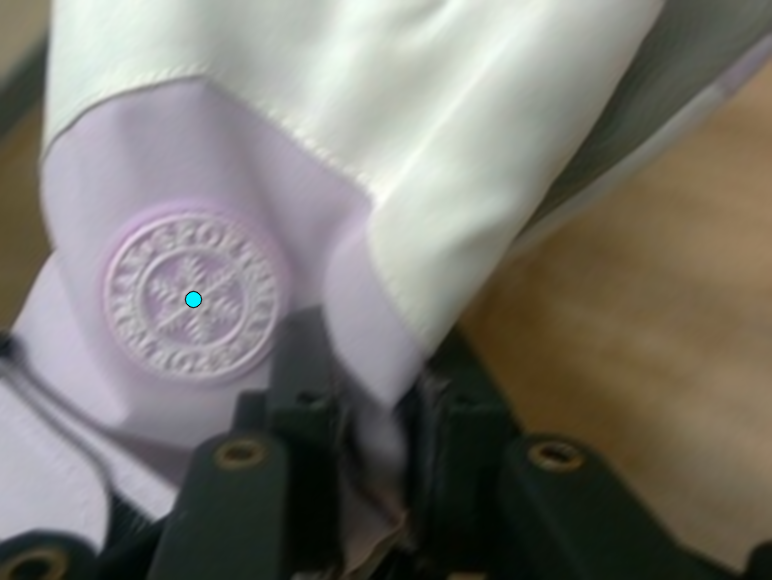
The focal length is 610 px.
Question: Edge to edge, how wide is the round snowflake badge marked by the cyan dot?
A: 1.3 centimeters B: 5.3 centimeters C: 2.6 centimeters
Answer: C

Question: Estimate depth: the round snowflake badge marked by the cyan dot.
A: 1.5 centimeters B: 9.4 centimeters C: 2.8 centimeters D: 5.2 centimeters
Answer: B

